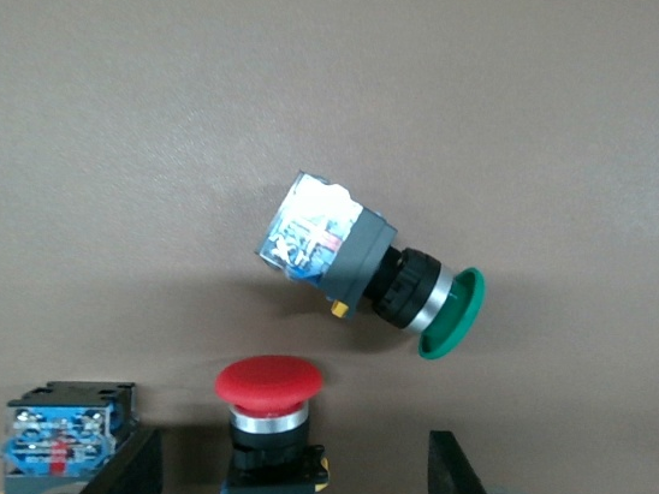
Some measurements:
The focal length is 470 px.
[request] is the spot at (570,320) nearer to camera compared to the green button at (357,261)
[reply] No.
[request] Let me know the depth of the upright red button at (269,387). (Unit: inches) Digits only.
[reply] 6.4
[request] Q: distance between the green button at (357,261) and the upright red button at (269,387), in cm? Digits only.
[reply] 5.5
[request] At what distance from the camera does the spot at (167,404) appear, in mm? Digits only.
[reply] 185
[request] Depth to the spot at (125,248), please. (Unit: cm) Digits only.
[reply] 18.1
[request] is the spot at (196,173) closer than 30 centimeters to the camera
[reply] Yes.
